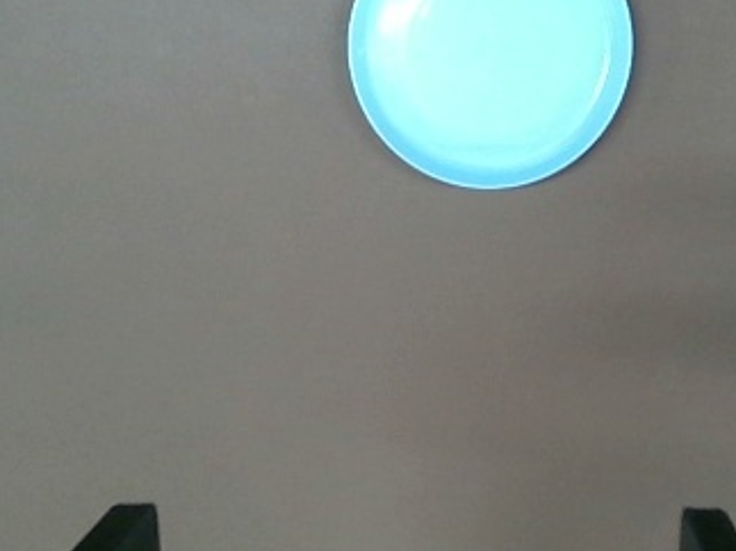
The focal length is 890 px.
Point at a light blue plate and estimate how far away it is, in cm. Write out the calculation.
Location: (491, 19)
Edges: (349, 44), (632, 44)
Size in pixels = 632 − 349 = 283 px
Actual size ≈ 18.5 cm
Depth = focal length × actual size / size in pixels = 890 × 18.5 / 283 = 58.2 cm
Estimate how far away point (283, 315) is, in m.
0.634
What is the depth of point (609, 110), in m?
0.582
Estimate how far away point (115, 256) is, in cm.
63.3
